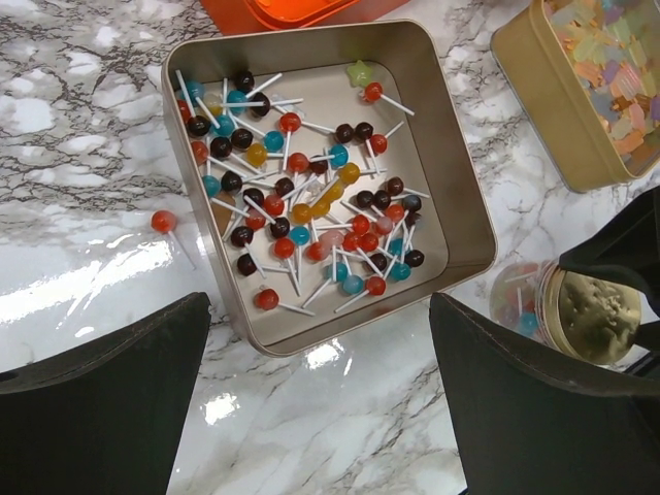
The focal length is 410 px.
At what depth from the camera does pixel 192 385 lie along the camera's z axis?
0.14m

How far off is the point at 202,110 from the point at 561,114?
0.31 metres

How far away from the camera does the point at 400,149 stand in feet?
1.08

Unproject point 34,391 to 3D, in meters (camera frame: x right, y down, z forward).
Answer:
(-0.049, 0.023, 0.065)

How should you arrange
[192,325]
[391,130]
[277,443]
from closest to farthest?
[192,325], [277,443], [391,130]

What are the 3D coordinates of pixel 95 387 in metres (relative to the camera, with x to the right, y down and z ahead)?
(-0.048, 0.027, 0.081)

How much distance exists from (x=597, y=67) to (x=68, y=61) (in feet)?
1.56

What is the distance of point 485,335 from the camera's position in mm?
100

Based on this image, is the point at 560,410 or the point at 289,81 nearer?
the point at 560,410

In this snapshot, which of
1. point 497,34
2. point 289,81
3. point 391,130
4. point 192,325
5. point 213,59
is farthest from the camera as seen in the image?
point 497,34

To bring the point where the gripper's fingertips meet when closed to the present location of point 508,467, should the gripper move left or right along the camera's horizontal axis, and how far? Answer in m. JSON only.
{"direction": "right", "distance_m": 0.043}

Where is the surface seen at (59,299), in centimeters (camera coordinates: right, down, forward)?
(-16.0, 2.8, 23.4)

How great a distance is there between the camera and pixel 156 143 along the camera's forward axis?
0.858 feet

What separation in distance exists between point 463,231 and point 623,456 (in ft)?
0.87

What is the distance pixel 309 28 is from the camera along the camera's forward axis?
0.25m

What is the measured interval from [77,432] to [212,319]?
192 millimetres

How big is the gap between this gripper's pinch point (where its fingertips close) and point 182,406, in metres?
0.06

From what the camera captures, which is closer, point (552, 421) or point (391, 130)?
point (552, 421)

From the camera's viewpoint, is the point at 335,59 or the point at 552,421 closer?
the point at 552,421

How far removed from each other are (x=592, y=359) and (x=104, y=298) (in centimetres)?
33.4

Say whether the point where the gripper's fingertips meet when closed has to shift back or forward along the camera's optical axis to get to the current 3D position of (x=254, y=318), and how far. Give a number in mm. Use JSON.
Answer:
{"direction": "forward", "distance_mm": 126}

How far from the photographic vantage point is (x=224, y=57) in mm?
247

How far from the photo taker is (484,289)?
34.9 centimetres

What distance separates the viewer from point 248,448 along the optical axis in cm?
26.6

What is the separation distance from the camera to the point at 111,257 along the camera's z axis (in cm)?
24.6

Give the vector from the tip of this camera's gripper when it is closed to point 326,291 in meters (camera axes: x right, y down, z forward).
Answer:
(0.002, 0.010, 0.147)

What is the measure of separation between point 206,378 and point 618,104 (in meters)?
0.48
